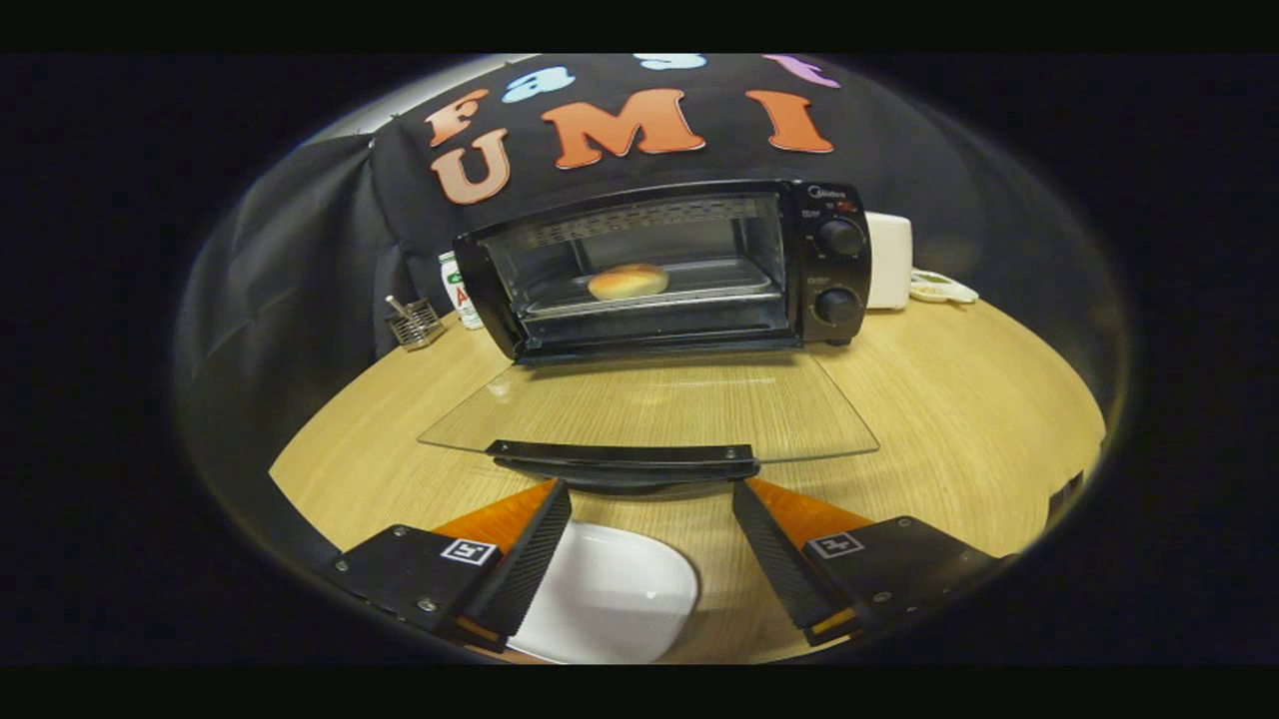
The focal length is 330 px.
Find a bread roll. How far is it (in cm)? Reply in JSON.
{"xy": [627, 281], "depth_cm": 30.3}
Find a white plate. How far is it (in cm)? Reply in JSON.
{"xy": [611, 598], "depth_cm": 12.5}
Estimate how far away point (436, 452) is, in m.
0.267
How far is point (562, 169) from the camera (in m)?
0.691
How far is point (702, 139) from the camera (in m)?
0.595
